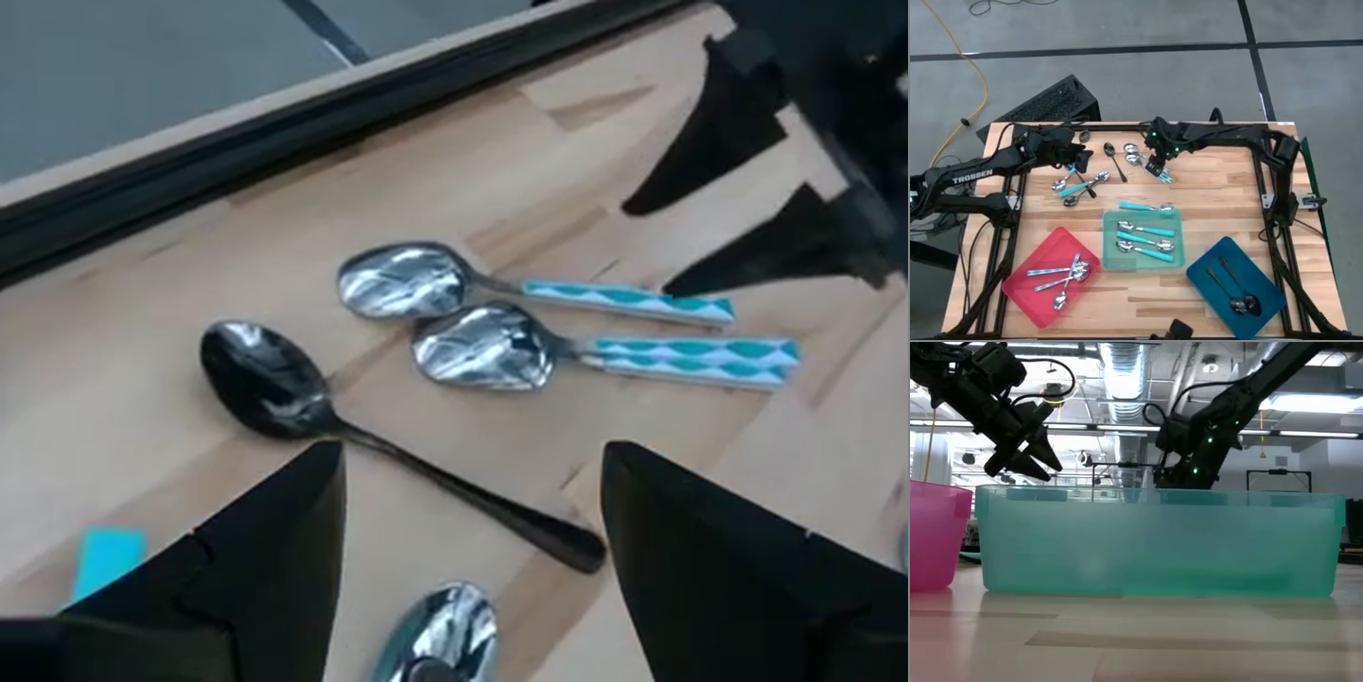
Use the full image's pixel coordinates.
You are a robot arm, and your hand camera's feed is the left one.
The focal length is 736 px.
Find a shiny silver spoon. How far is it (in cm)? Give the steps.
Position in the image: (436, 656)
Edges: (375, 665), (494, 665)
Span in pixels = 494 − 375 = 119 px
Actual span ≈ 3.9 cm
Depth = focal length × actual span ÷ span in pixels = 736 × 3.9 ÷ 119 = 24.1 cm
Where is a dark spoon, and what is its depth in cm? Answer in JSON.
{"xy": [300, 395], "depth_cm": 26.4}
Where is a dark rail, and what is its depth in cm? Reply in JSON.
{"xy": [129, 182], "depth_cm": 28.7}
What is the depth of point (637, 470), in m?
0.09
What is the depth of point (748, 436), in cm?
34.0
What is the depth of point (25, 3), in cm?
148.5
